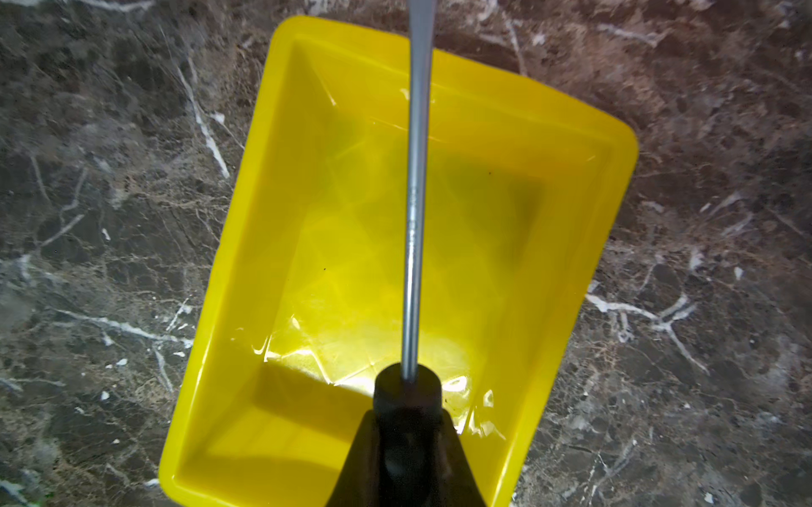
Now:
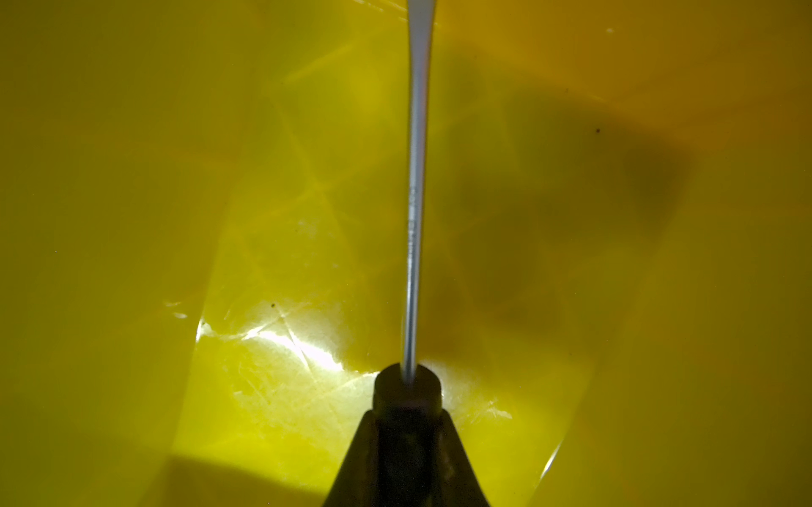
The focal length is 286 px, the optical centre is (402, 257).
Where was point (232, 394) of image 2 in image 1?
[298, 325]
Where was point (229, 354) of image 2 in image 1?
[298, 300]
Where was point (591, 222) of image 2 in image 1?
[493, 221]
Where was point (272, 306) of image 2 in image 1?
[323, 271]
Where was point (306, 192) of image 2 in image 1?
[343, 209]
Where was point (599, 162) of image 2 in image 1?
[493, 189]
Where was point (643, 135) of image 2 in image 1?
[514, 175]
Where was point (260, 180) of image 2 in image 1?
[320, 204]
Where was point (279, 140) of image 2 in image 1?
[330, 185]
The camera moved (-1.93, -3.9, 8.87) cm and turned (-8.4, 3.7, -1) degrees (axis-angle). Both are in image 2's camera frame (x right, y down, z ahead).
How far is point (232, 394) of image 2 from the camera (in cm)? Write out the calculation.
In image 1: (298, 325)
Lens distortion: small, but non-square pixels can throw off triangulation
Estimated depth ≈ 11.9 cm
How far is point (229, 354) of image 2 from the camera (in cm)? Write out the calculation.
In image 1: (298, 300)
Lens distortion: small
Corrected for the turn = (298, 300) rotated by (8.4, -3.7, 1) degrees = (277, 256)
Disparity in y = 256 − 354 = -98 px
Pixels from centre = 256 − 257 = -1 px
Depth = (focal length × move down − pixels from centre × move ahead) / disparity = (286 × (-3.9) − (-1) × 8.87) / (-98) = (-1115.4 − (-8.87)) / (-98) = -1106.53 / (-98) = 11.3 cm
